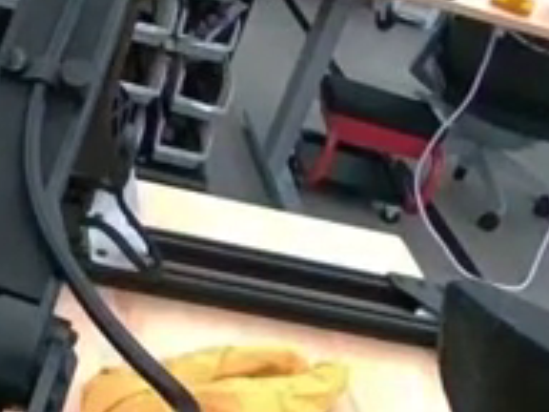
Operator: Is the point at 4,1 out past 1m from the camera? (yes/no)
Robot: Yes
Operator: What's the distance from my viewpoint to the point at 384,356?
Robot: Depth: 0.82m.
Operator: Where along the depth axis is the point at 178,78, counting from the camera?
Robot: Estimated at 2.41m.
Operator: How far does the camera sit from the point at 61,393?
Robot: The point at 61,393 sits about 0.30m away.
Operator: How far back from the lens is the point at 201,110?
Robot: It's about 2.51m away.
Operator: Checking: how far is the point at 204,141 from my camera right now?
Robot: I'd say 2.60m.
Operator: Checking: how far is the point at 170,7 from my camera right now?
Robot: The depth is 2.31m.
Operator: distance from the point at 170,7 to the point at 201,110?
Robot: My estimate is 0.32m.
